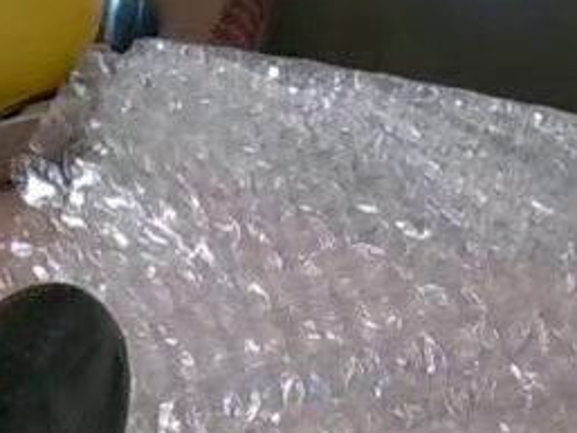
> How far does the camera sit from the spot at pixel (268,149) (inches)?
It's roughly 8.3 inches from the lens.
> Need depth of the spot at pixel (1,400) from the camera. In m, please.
It's about 0.076 metres away.
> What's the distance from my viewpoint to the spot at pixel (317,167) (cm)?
I'd say 20.7 centimetres.
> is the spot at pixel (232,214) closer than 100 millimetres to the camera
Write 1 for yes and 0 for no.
0
